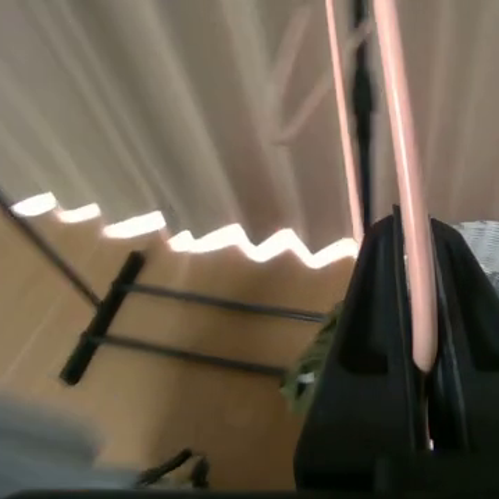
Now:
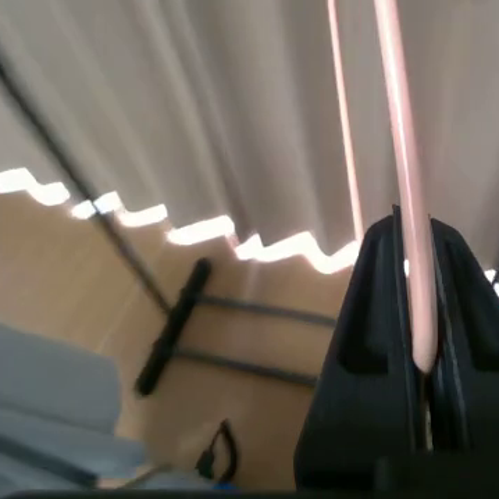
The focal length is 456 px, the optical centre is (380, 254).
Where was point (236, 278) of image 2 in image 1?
[169, 269]
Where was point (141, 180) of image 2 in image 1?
[66, 181]
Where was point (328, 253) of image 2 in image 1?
[256, 243]
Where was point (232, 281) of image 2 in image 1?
[165, 272]
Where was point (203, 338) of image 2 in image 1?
[134, 327]
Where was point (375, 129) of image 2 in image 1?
[267, 116]
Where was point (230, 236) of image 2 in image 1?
[162, 229]
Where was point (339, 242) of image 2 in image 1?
[265, 233]
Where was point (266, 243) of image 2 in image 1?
[197, 235]
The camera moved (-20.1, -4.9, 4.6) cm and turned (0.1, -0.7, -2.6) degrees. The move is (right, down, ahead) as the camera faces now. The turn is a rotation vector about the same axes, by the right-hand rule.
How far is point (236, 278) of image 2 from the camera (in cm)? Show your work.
Same point in image 1: (169, 269)
Lens distortion: small
With the camera's turn undone = (169, 269) rotated by (-0.1, 0.7, 2.6) degrees = (175, 260)
Disparity in x = 175 - 236 = -61 px
Pixels from centre = 175 - 380 = -205 px
Depth = (focal length * move right - pixels from centre * move ahead) / disparity = (456 * (-20.1) - (-205) * 4.6) / (-61) = (-9165.6 - (-943)) / (-61) = -8222.6 / (-61) = 134.8 cm
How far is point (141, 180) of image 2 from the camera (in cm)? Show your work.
Same point in image 1: (66, 181)
Lens distortion: too large to triangulate
Estimated depth ≈ 116.7 cm
